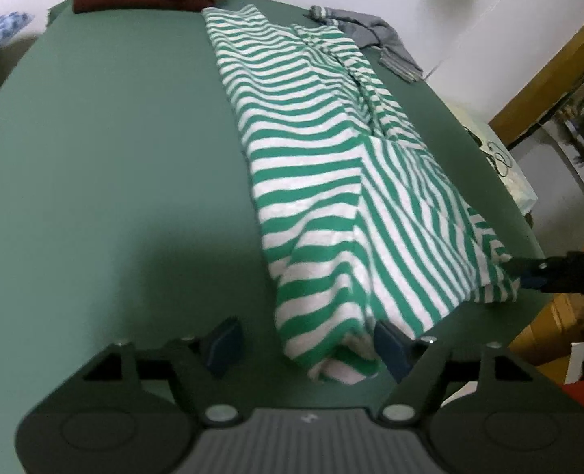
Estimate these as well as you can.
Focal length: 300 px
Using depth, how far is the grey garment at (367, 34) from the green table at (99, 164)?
60.5cm

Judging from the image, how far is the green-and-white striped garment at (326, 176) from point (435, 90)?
104.9cm

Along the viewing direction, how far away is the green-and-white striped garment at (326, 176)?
23.8cm

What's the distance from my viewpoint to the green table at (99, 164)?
19.0cm

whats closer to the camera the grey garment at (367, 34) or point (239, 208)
point (239, 208)

